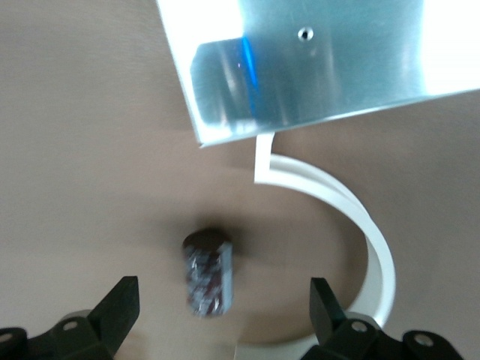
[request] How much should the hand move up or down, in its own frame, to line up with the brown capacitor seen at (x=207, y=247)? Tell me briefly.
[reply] Move 2.4 centimetres up.
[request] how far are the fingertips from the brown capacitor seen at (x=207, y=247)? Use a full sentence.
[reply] The straight-line distance between the gripper tips and the brown capacitor seen at (x=207, y=247) is 2.7 centimetres.
